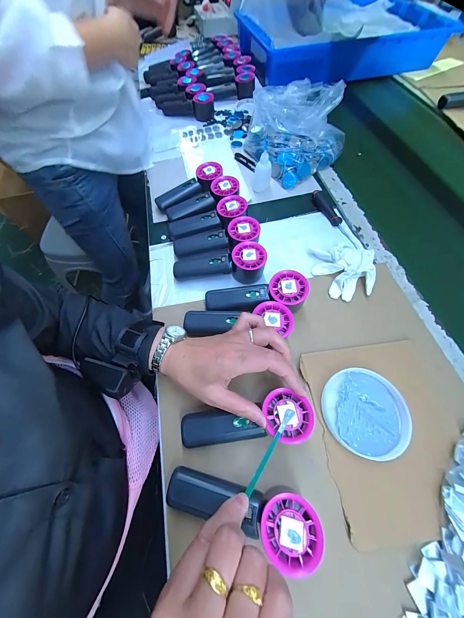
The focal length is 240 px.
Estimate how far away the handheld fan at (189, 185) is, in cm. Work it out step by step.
Edges: (159, 209), (221, 165)
True size ≈ 16.3 cm
Size in the image = √((221 - 159)² + (209 - 165)²) = 76 px
Depth = focal length × true size / size in the image = 240 × 16.3 / 76 = 51.5 cm
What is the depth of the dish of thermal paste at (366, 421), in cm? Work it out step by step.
Edges: (366, 369), (366, 459)
True size ≈ 11.7 cm
Size in the image = 459 - 369 = 90 px
Depth = focal length × true size / size in the image = 240 × 11.7 / 90 = 31.2 cm
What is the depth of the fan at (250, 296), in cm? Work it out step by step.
Edges: (205, 293), (308, 293)
True size ≈ 16.1 cm
Size in the image = 308 - 205 = 103 px
Depth = focal length × true size / size in the image = 240 × 16.1 / 103 = 37.5 cm
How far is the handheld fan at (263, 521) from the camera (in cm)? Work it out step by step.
Edges: (176, 467), (323, 556)
True size ≈ 18.2 cm
Size in the image = √((323 - 176)² + (556 - 467)²) = 172 px
Depth = focal length × true size / size in the image = 240 × 18.2 / 172 = 25.4 cm
